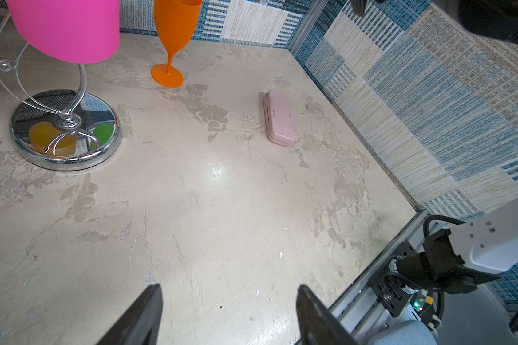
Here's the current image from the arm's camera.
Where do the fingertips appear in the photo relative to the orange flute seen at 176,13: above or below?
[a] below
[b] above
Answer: a
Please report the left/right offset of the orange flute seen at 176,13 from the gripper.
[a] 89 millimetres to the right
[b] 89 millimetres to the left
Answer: b
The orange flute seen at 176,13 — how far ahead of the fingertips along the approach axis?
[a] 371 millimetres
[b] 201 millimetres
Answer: a
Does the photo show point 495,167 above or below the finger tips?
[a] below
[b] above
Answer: b
